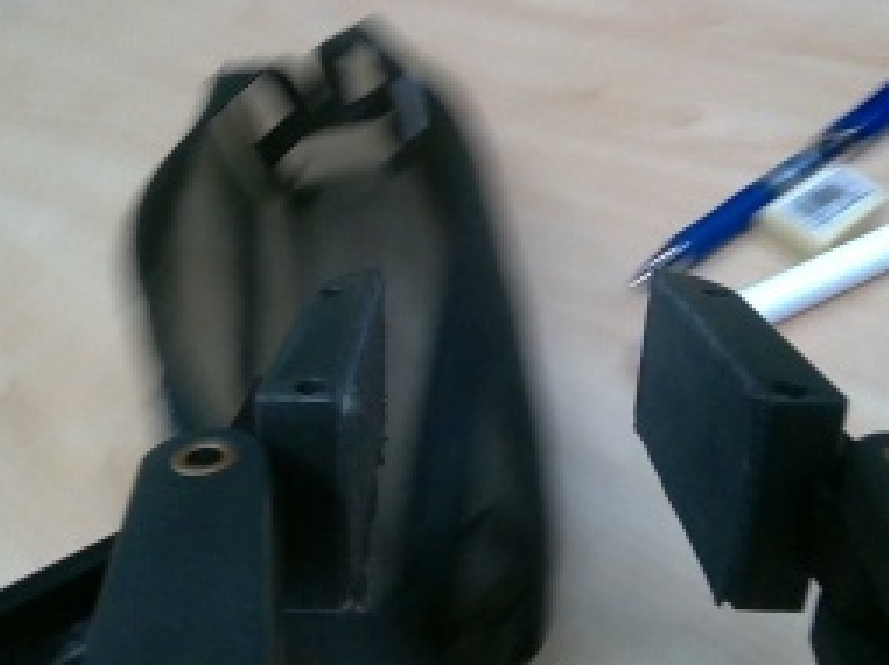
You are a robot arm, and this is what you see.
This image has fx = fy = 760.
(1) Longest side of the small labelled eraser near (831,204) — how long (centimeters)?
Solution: 3.4 centimeters
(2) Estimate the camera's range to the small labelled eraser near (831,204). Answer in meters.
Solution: 0.234 meters
